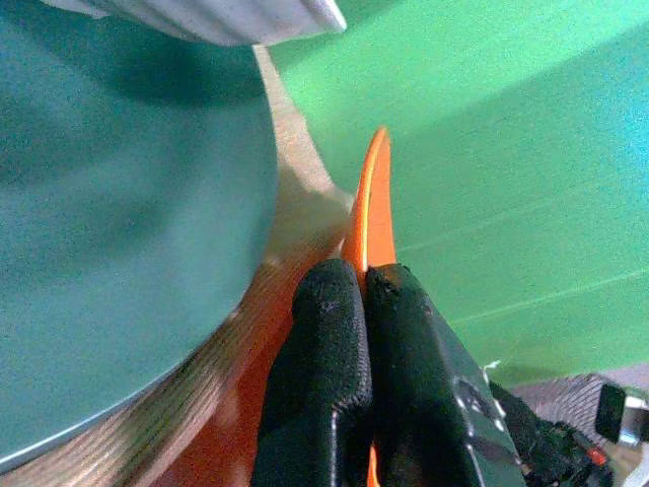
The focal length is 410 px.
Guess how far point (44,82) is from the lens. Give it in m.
Approx. 0.104 m.
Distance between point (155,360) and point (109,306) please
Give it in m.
Approx. 0.016 m.
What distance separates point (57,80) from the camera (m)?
Approx. 0.108 m.
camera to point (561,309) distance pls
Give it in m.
Approx. 0.349 m.
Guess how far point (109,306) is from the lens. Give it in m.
Approx. 0.090 m.
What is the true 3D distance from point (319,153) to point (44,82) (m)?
Approx. 0.223 m.
